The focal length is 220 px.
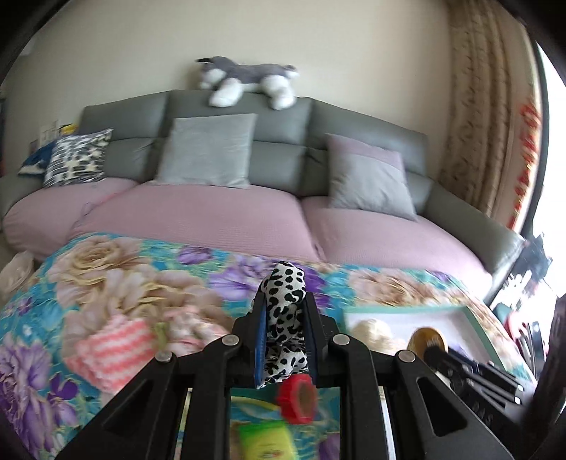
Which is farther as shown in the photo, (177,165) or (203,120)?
(203,120)

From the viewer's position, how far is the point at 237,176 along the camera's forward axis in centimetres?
80.6

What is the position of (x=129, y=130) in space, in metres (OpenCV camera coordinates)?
(-0.856, -0.636, 0.874)

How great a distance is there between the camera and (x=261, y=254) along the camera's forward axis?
45.7 cm

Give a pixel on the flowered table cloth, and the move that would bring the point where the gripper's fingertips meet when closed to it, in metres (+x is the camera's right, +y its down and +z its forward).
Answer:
(106,269), offset (-0.319, 0.012, 0.168)

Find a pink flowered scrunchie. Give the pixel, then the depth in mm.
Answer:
(191, 326), 202 mm

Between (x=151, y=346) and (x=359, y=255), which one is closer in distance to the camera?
(x=151, y=346)

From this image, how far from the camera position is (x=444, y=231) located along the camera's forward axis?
31.75 inches

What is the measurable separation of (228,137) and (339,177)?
1.599ft

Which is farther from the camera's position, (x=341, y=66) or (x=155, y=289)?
(x=341, y=66)

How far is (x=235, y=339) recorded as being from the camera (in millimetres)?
78

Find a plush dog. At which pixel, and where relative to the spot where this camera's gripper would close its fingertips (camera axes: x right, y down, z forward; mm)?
(248, 80), offset (-176, -883, 755)

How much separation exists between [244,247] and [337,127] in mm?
860

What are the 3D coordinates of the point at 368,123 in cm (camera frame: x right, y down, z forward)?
(46.6, -65.0, 97.8)

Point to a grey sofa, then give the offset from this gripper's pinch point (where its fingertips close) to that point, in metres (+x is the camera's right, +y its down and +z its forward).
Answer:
(283,149), offset (0.007, -0.478, 0.823)

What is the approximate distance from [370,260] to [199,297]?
1.331 ft

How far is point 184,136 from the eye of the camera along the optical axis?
0.784 meters

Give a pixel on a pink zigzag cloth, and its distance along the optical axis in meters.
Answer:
(113, 349), 0.164 meters

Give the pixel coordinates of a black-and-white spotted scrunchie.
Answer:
(285, 329)

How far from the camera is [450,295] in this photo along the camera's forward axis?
385mm

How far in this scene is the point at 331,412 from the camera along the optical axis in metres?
0.185

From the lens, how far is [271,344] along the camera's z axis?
11.3cm

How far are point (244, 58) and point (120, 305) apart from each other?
140.1 centimetres
